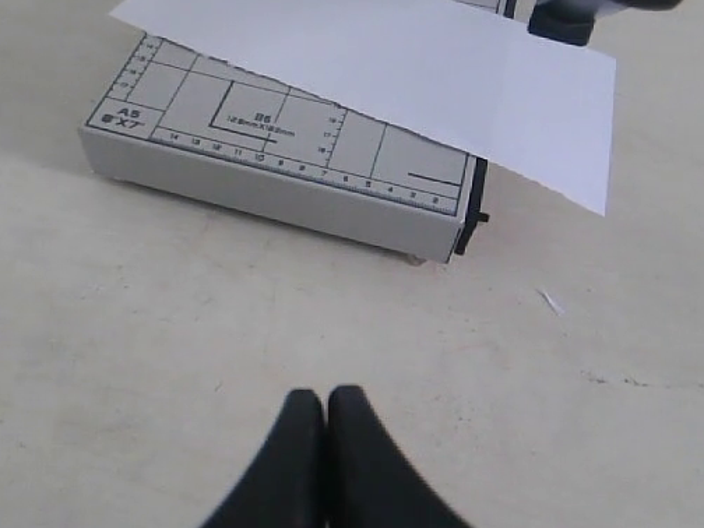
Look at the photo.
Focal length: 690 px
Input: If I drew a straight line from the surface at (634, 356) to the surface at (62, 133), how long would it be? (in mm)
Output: approx. 304 millimetres
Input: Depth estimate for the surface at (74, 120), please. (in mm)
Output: approx. 366 millimetres
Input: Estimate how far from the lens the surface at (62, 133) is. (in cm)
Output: approx. 36.0 centimetres
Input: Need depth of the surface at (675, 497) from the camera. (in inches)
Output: approx. 11.0 inches
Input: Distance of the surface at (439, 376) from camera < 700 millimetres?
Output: yes
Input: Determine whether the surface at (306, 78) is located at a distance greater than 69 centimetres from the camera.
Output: no
